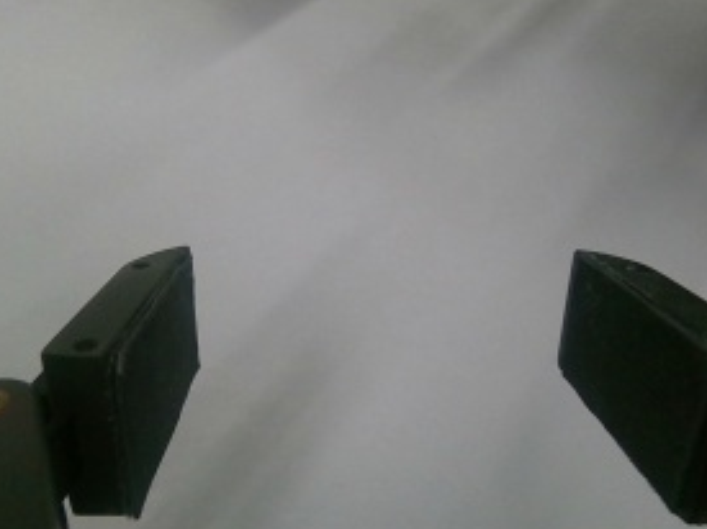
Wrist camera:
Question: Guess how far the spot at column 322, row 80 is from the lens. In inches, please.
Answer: 9.1 inches or so.

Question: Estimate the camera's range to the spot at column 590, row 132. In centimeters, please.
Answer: Close to 25.4 centimeters.

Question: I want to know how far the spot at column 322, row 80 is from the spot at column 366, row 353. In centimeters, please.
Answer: It comes to 11.9 centimeters.

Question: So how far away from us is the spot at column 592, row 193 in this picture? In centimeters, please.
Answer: Close to 23.4 centimeters.

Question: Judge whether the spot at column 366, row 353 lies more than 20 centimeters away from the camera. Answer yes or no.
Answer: No.

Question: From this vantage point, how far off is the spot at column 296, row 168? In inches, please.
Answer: I'd estimate 8.0 inches.

